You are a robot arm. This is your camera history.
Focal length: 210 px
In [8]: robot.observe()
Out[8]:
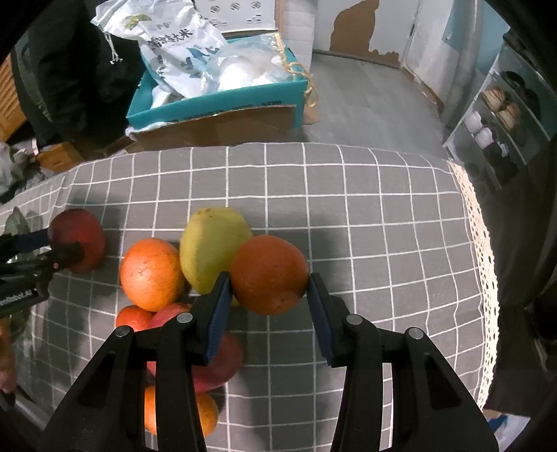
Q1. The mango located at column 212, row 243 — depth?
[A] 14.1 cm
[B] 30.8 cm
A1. A

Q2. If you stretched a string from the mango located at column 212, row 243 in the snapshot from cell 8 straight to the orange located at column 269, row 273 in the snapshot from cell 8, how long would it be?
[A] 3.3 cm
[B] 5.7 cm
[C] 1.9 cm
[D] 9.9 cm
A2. B

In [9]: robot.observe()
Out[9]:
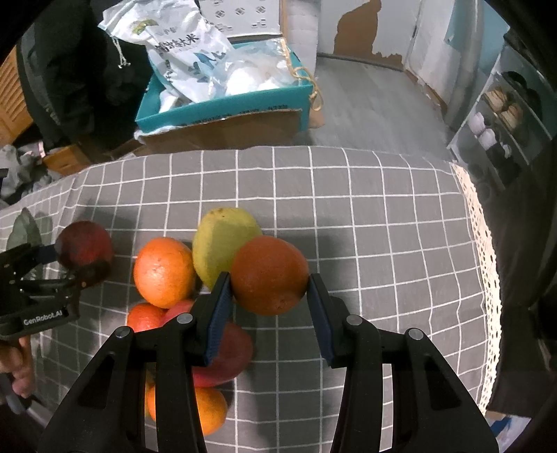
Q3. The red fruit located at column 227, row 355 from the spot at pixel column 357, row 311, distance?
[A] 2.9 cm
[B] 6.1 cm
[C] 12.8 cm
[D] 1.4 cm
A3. C

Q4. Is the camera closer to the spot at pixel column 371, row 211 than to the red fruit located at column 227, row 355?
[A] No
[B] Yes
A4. A

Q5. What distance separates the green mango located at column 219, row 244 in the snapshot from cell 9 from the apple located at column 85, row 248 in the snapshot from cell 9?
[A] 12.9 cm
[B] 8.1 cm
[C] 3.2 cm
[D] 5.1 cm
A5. A

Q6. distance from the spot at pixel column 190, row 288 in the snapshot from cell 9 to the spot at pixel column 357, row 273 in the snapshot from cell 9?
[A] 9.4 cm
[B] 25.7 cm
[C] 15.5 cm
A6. C

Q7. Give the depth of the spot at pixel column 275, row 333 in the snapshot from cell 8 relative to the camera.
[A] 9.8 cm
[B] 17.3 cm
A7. B

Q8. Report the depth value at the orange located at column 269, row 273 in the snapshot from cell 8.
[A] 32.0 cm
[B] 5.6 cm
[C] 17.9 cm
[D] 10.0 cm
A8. D

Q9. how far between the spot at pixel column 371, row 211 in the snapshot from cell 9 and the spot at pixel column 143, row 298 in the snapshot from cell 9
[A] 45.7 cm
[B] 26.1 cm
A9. B

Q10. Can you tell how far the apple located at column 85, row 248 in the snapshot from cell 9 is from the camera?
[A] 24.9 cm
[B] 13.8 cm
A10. B

